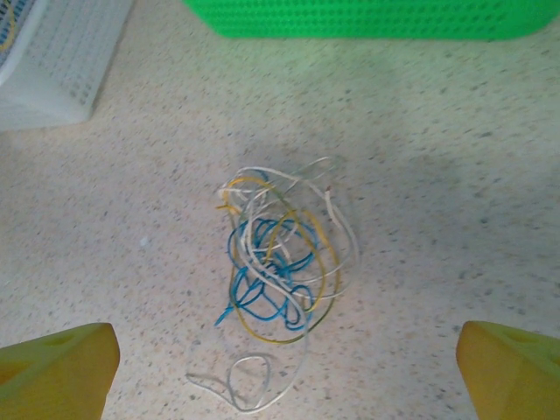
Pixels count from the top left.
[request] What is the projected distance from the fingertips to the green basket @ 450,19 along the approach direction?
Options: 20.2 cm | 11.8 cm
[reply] 20.2 cm
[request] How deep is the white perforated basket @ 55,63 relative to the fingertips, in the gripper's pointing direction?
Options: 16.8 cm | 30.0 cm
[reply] 30.0 cm
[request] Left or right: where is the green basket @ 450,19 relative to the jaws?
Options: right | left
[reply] right
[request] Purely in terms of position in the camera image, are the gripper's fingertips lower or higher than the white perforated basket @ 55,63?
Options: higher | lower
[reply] lower
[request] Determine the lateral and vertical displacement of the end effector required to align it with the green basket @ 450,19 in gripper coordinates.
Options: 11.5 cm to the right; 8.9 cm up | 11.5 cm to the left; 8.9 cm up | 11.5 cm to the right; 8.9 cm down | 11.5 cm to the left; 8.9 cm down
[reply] 11.5 cm to the right; 8.9 cm up
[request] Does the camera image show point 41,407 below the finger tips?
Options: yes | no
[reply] yes
